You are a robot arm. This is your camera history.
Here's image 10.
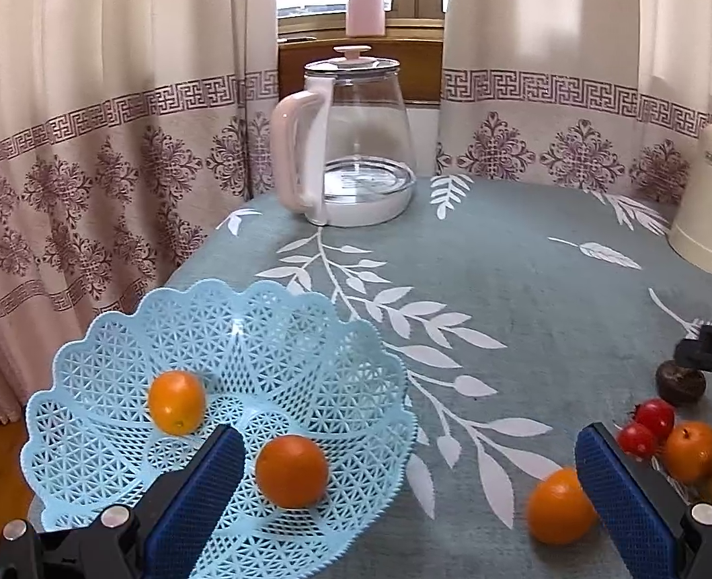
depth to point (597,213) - 50.0cm
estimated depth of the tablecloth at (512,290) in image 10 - 35.8cm
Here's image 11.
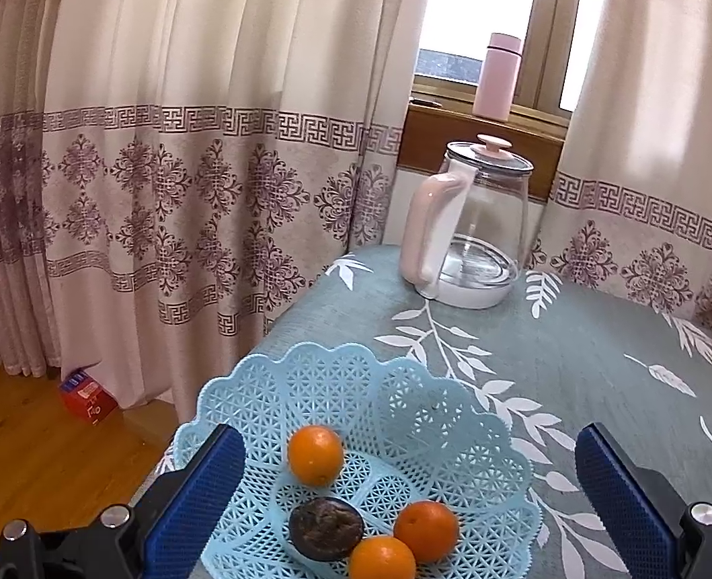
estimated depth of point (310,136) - 66.2cm
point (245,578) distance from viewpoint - 16.3cm
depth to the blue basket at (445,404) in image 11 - 29.5cm
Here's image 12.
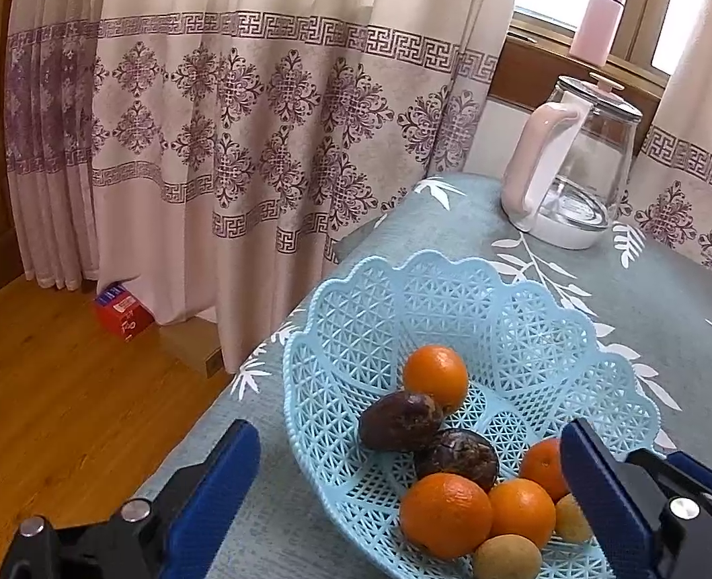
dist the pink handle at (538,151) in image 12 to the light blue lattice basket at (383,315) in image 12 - 25.5cm
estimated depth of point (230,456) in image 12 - 9.2cm
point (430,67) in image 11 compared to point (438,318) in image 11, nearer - point (438,318) in image 11
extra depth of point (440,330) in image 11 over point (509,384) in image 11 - 6.9cm
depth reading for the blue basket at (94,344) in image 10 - 23.1cm
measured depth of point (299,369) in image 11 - 29.5cm
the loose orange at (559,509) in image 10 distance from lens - 16.0cm
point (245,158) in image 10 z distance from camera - 67.9cm
